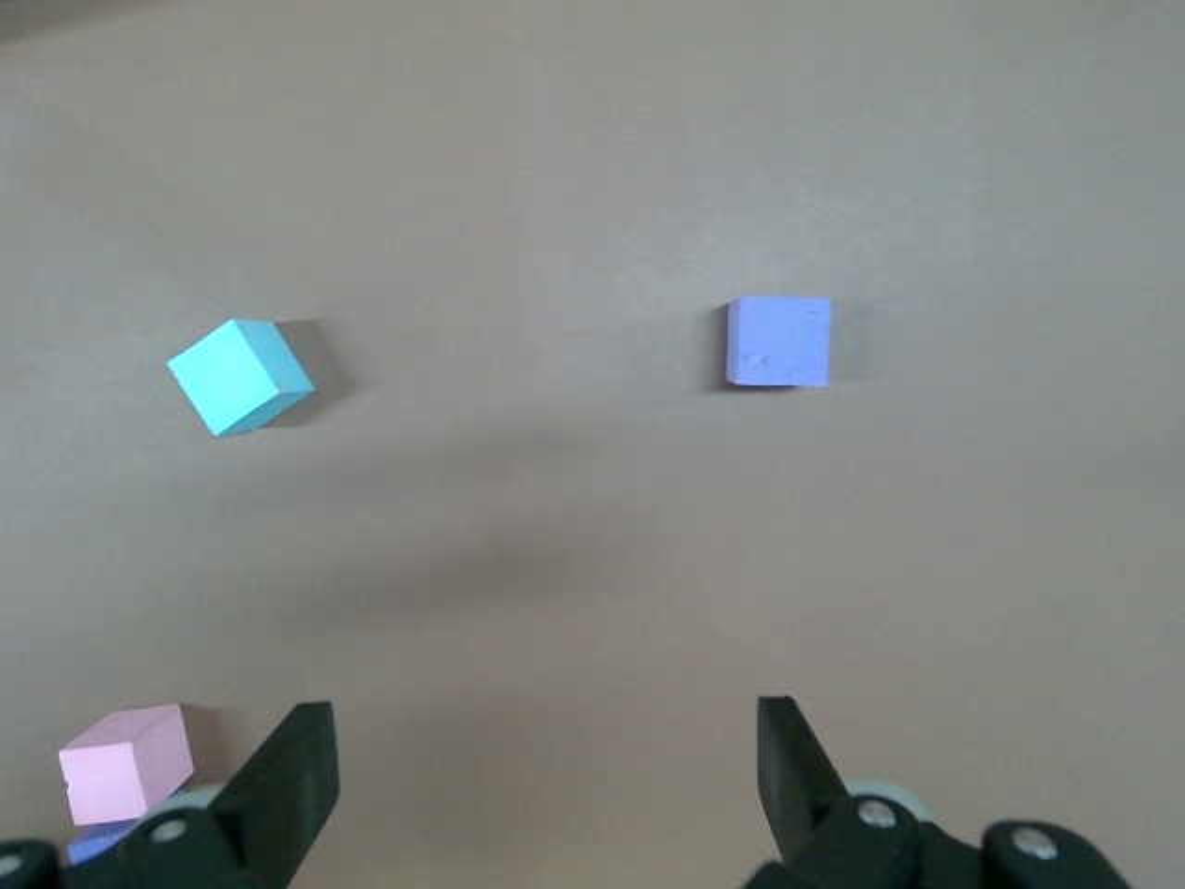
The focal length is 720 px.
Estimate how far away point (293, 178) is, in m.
0.541
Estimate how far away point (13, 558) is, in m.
0.587
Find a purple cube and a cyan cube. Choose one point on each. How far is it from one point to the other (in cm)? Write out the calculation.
Purple cube: pixel (780, 343), depth ~ 48.2 cm
Cyan cube: pixel (239, 378), depth ~ 50.0 cm
Offset in the image plane ~ 37.4 cm
Depth offset = 50.0 - 48.2 = 1.8 cm
Straight-line distance = sqrt(offset in the image plane**2 + depth offset**2) = sqrt(37.4**2 + 1.8**2) = 37.4 cm
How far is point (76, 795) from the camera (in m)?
0.541
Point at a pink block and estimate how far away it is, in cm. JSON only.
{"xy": [126, 762], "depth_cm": 53.6}
